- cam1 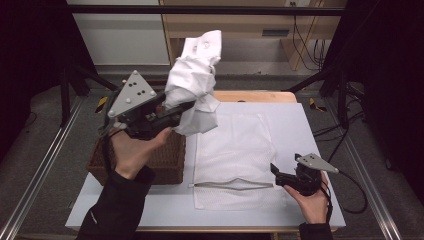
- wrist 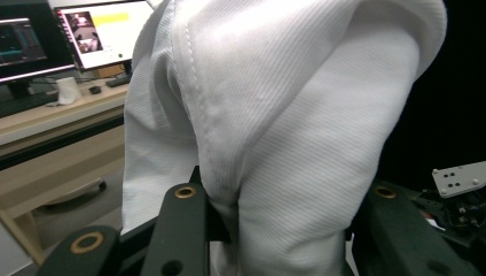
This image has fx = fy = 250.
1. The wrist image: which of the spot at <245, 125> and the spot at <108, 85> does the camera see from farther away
the spot at <108, 85>
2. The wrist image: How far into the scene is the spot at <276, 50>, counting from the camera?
about 6.2 cm
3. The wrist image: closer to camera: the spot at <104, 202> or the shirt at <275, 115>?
the shirt at <275, 115>
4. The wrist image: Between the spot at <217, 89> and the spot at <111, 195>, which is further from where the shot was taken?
the spot at <111, 195>
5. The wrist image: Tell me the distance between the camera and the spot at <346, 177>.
about 6.3 cm
